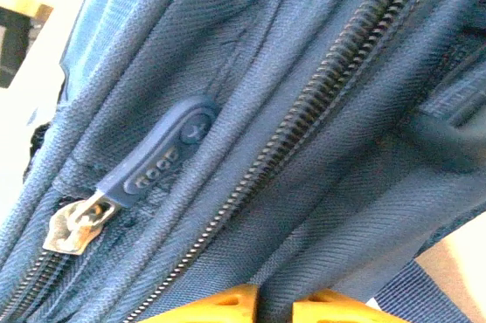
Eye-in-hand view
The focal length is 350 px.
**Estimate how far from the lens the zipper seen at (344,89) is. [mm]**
About 84 mm

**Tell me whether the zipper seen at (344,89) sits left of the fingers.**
Nope

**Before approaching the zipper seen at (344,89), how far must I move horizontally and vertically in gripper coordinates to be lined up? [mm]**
Right 17 mm; up 53 mm

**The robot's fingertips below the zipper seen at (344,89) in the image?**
Yep

